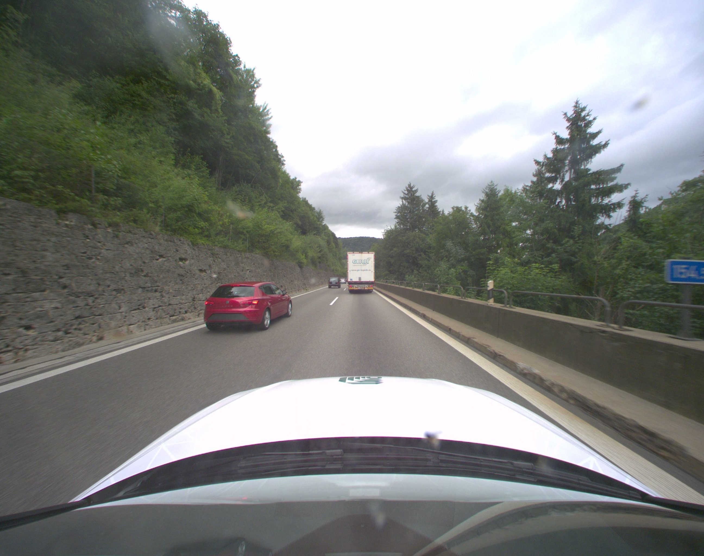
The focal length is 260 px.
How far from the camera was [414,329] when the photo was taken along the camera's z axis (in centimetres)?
771

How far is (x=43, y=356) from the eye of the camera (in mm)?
5032

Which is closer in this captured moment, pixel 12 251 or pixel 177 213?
pixel 12 251

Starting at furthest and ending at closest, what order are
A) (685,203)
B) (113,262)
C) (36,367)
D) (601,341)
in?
(685,203) → (113,262) → (36,367) → (601,341)

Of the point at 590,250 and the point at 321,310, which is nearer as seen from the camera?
the point at 321,310

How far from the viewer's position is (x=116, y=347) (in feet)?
19.1

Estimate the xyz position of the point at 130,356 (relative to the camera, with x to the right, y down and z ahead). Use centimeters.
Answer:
(-457, 159, 533)

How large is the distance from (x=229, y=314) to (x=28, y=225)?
14.1 feet

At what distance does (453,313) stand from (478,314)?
1785 millimetres

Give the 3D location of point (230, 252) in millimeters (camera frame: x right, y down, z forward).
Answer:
(-6853, -1304, 14240)

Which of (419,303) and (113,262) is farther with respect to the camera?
(419,303)

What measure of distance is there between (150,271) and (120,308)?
5.81ft

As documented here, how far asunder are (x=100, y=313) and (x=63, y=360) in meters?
1.66

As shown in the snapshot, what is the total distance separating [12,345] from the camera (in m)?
4.69

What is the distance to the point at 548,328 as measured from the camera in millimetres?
4491

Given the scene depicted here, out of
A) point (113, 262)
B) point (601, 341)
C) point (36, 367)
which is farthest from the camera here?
point (113, 262)

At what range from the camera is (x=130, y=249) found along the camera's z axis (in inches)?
307

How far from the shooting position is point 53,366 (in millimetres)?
4653

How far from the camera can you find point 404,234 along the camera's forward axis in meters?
52.2

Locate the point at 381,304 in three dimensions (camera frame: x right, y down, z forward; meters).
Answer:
(1.38, 1.56, 15.04)

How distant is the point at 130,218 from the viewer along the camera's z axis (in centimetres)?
821

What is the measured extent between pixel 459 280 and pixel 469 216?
913 cm

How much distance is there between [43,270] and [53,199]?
184 centimetres
